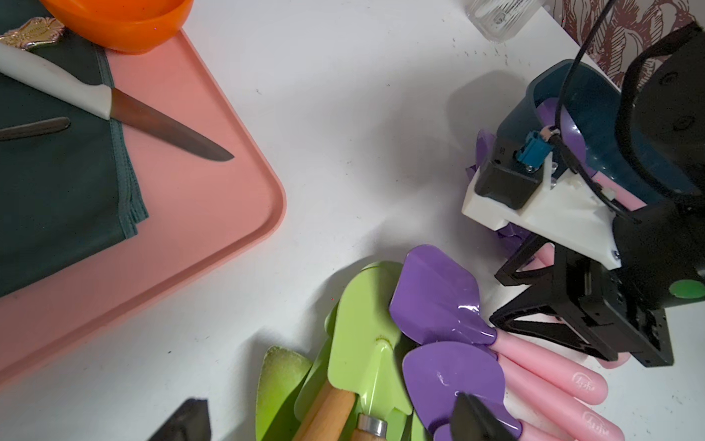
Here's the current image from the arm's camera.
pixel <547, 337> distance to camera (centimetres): 24.3
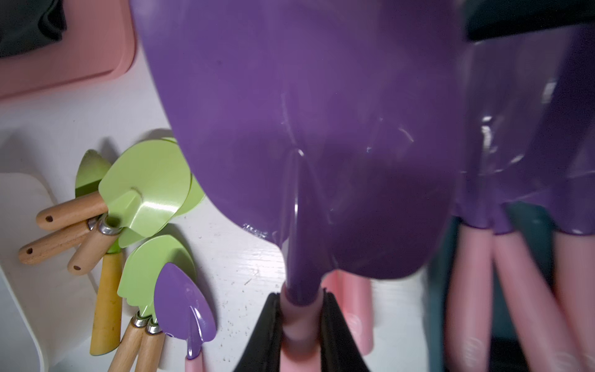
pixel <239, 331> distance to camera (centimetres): 22.6
